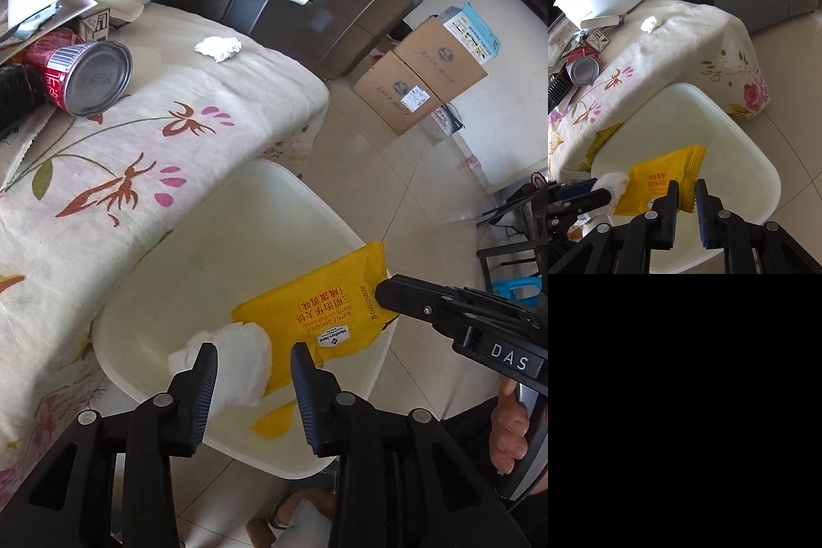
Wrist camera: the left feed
depth from camera for the point at column 214, row 113
Reply in plain English.

Roughly 15.3 cm.

Can you measure the point at column 53, row 398 to the point at column 387, row 435? Reply in plain English.

I get 20.0 cm.

How much distance separates the camera from the yellow snack wrapper at pixel column 314, row 312? Reply in plain English.

I'd say 17.2 cm.

From the floral cloth at pixel column 51, row 235, how far is the yellow snack wrapper at pixel column 314, row 312? Reply in plain English.

It comes to 16.0 cm.

The white bin at pixel column 305, row 210 is how far from the point at column 63, row 260? Reply in plain English.

roughly 21.7 cm

Could you work out the distance between the point at column 101, row 337 and the point at column 95, row 321? Reply in plain English.

About 1.1 cm.

